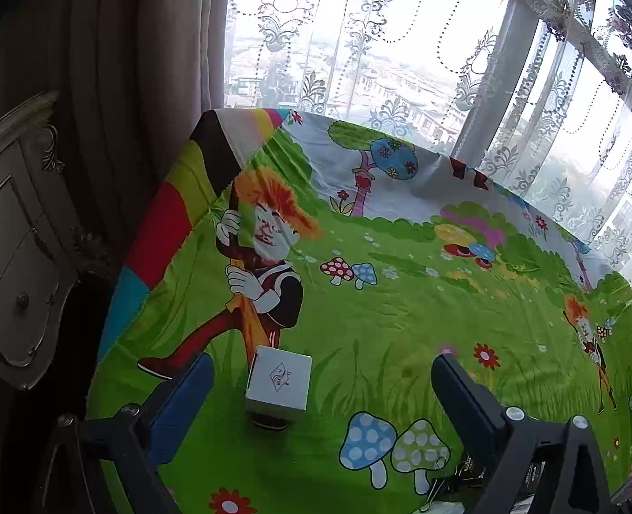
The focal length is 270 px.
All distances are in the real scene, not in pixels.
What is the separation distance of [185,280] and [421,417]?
231mm

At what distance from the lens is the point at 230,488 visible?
0.417 ft

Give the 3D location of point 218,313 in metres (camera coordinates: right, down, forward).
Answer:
(-0.081, 0.045, 0.211)

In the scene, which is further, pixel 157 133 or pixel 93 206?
pixel 93 206

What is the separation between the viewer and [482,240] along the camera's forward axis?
1.364 feet

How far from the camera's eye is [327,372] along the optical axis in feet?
0.705

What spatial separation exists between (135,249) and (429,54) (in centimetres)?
56.5

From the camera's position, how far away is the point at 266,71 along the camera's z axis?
45.1cm

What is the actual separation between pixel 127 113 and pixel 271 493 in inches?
19.33

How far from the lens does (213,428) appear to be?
152 millimetres

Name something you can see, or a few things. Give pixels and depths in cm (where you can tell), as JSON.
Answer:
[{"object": "small white box", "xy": [279, 383], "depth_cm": 16.3}, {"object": "dresser", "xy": [14, 253]}, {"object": "cartoon-print tablecloth", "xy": [393, 306], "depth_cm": 27.8}]

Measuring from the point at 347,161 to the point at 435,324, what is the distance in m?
0.291

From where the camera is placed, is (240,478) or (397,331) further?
(397,331)

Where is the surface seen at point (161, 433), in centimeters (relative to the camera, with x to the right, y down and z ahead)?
(-4.8, 5.3, 6.0)

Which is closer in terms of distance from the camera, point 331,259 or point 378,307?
point 378,307

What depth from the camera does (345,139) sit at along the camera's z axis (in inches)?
17.67

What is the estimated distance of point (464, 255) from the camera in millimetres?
373

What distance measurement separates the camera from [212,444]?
143 millimetres
